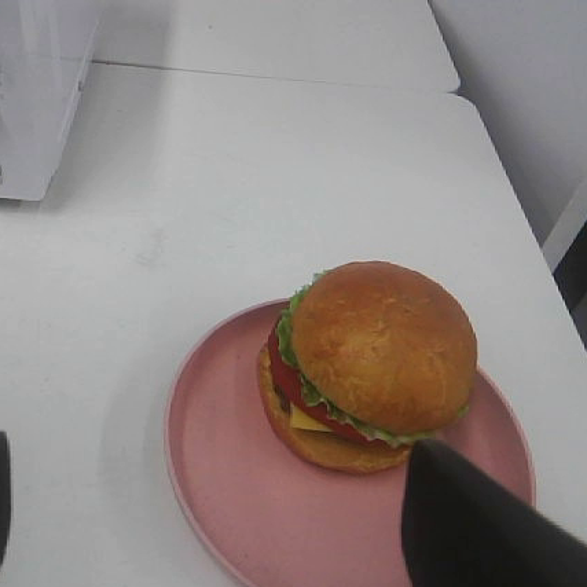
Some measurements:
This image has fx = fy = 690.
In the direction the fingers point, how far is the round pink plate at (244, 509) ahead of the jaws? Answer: 19.3 centimeters
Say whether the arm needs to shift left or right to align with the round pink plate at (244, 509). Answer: right
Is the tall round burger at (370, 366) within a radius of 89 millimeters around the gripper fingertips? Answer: no
